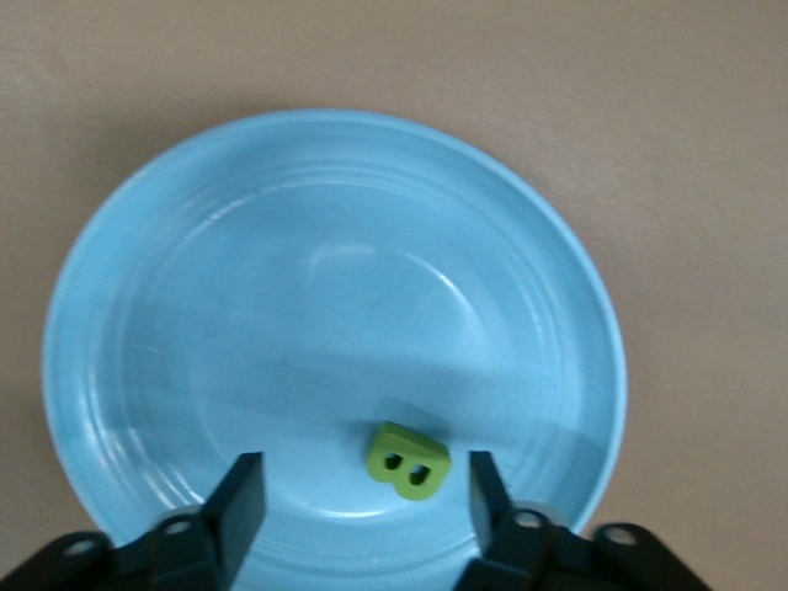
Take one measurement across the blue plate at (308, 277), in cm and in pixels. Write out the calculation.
Actual size ≈ 19.2 cm
Edges: (44, 350), (622, 350)
Size in the image = 622 − 44 = 578 px
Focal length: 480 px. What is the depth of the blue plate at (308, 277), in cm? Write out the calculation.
Depth = focal length × actual size / size in the image = 480 × 19.2 / 578 = 15.9 cm
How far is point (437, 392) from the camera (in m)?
0.181
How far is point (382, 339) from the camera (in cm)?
17.6
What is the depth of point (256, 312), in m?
0.174
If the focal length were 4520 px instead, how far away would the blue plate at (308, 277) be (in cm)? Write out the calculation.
Depth = focal length × actual size / size in the image = 4520 × 19.2 / 578 = 150.1 cm
